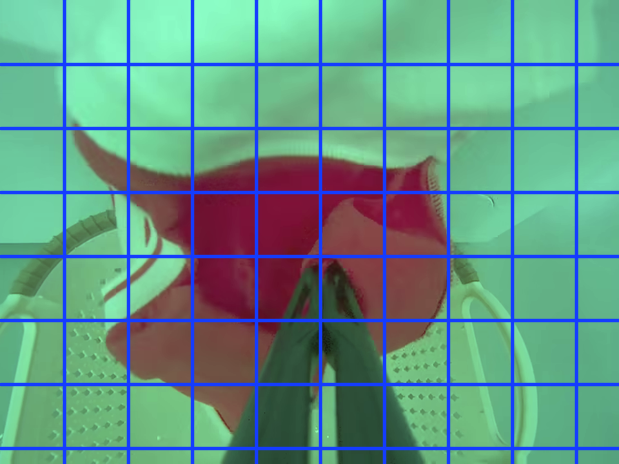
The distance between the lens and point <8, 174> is 0.206 m.
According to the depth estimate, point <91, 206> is 0.248 m from the camera.
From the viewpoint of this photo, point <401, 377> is 0.233 m away.
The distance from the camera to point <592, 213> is 0.505 m.
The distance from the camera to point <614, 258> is 0.470 m.
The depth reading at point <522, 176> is 0.249 m.
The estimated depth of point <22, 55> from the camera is 0.137 m.
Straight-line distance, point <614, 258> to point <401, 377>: 0.490 m.
